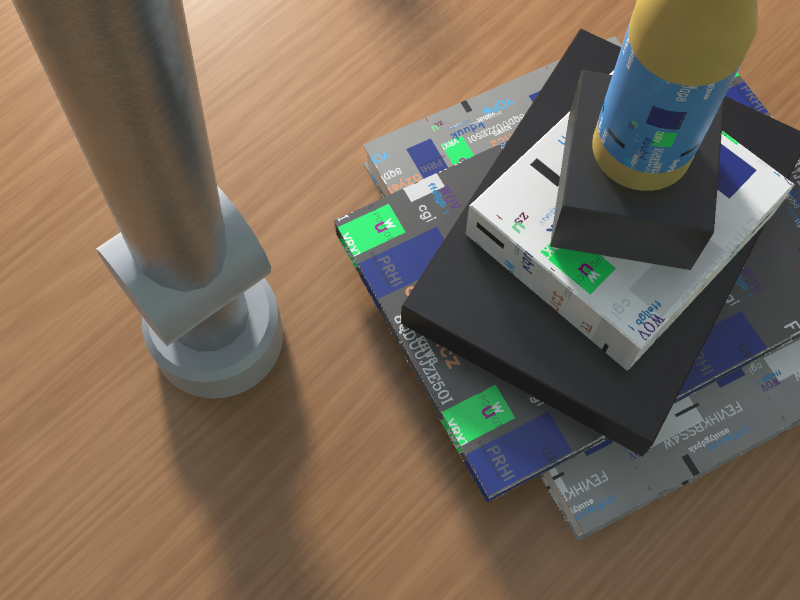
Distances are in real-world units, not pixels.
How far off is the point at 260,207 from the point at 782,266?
0.938 ft

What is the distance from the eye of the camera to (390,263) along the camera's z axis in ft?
1.768

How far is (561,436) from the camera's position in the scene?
0.503 m

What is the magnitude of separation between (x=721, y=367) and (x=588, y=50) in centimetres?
18.4

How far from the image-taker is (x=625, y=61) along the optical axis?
0.392 m

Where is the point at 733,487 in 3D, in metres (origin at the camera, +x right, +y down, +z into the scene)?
(0.170, 0.096, 0.531)

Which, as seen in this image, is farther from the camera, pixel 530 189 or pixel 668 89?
pixel 530 189

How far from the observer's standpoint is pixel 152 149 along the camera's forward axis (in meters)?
0.311

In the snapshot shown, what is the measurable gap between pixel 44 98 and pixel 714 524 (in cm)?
45.0

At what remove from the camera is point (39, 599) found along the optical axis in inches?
20.01

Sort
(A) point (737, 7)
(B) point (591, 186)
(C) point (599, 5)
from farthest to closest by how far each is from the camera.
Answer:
1. (C) point (599, 5)
2. (B) point (591, 186)
3. (A) point (737, 7)

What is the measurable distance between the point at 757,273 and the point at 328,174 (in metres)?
0.243

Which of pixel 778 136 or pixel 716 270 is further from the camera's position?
pixel 778 136

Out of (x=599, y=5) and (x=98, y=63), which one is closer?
(x=98, y=63)

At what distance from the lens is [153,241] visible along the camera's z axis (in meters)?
0.386

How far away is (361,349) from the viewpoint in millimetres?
560

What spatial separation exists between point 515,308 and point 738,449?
0.133m

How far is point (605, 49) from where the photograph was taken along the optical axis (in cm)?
56.3

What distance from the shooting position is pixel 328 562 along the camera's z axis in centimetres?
51.5

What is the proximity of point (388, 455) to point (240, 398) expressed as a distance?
84mm

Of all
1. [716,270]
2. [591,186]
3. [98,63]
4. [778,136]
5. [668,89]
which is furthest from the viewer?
[778,136]

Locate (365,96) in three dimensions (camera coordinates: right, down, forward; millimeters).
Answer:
(-21, -122, 623)

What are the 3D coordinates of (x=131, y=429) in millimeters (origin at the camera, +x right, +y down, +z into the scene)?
(-140, 68, 542)
